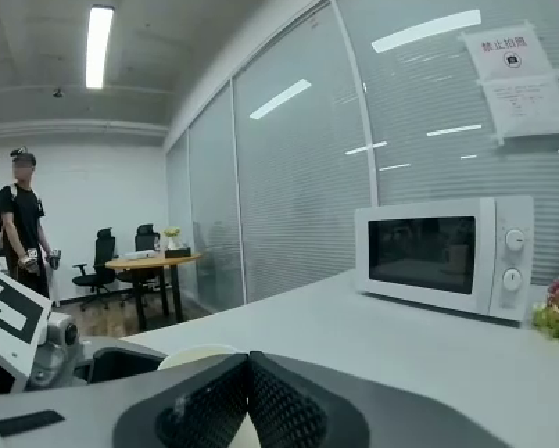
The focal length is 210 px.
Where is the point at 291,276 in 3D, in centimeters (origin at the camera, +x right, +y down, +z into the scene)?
(8.1, 32.3, 127.1)

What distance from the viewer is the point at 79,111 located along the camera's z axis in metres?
2.177

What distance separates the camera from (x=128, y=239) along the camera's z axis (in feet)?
8.827

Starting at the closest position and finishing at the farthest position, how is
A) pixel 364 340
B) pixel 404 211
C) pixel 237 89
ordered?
pixel 364 340 < pixel 404 211 < pixel 237 89

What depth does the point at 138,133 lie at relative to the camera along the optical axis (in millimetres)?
2664

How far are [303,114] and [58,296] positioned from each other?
370.8cm

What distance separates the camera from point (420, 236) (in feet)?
1.463

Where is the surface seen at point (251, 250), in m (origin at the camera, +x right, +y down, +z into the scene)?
(-0.206, 0.197, 1.552)

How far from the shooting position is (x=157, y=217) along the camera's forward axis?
3000mm

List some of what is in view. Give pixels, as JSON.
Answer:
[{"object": "person", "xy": [21, 219]}]

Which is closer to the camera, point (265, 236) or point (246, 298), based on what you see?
point (265, 236)

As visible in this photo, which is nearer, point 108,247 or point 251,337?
point 251,337

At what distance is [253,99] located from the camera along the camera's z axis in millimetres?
1473

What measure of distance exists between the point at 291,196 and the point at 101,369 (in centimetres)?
120.1

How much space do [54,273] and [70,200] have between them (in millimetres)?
1098

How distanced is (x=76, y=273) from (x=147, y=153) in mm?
2179

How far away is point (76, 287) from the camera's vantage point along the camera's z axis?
6.938ft

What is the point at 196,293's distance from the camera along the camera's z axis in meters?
2.423
